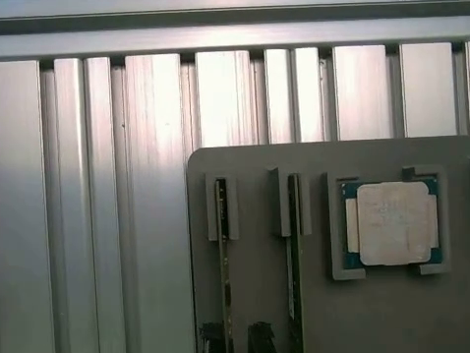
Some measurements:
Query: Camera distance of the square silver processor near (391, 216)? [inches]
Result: 7.9 in
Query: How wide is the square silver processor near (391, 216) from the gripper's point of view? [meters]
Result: 0.048 m
